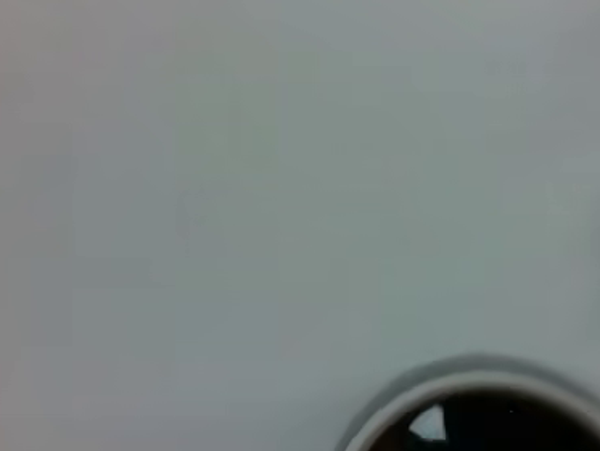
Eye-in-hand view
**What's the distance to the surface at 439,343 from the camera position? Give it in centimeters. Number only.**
32

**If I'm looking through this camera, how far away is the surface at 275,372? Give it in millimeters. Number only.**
325

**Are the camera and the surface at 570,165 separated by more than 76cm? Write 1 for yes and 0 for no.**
0

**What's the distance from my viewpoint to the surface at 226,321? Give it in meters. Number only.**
0.33

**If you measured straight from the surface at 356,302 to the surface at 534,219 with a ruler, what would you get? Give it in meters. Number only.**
0.06

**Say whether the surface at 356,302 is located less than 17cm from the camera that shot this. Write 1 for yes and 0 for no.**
0

